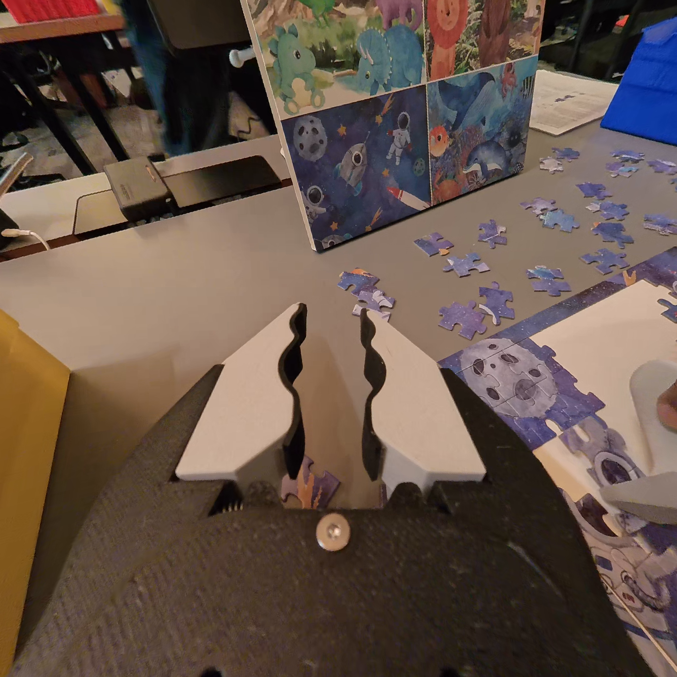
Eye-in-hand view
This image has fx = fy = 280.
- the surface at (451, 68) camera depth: 27.2 centimeters
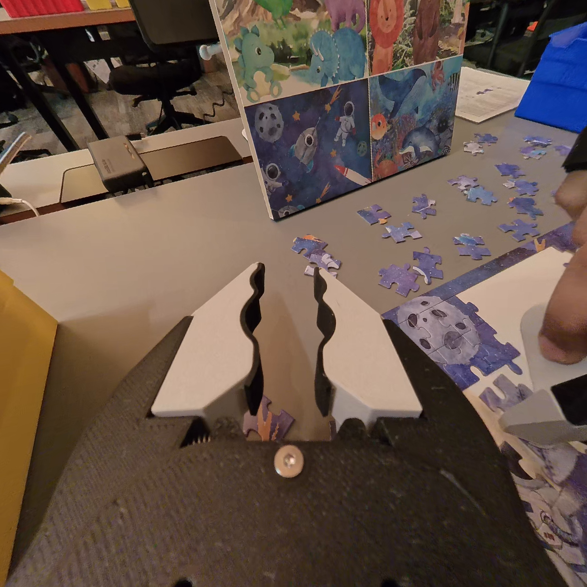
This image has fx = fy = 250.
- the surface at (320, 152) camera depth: 28.0 centimeters
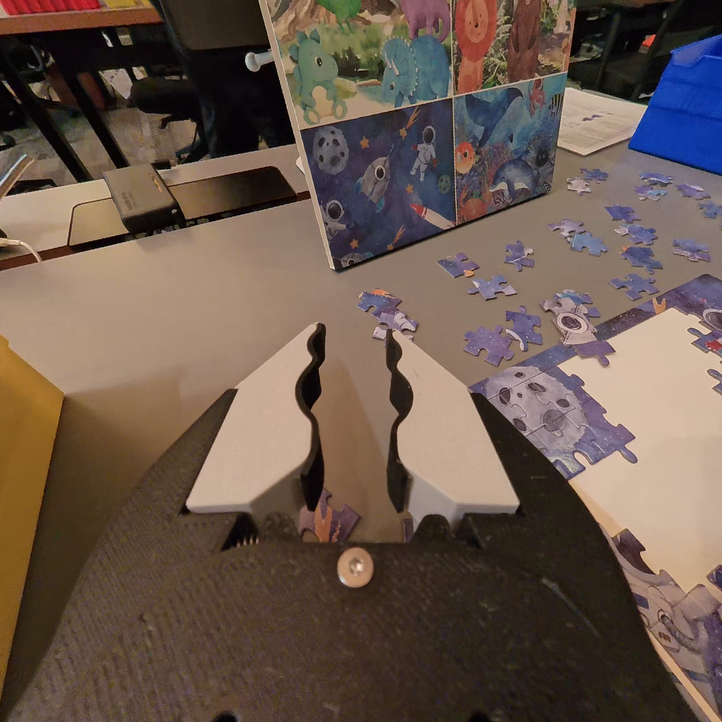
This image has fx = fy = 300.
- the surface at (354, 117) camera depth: 24.1 centimeters
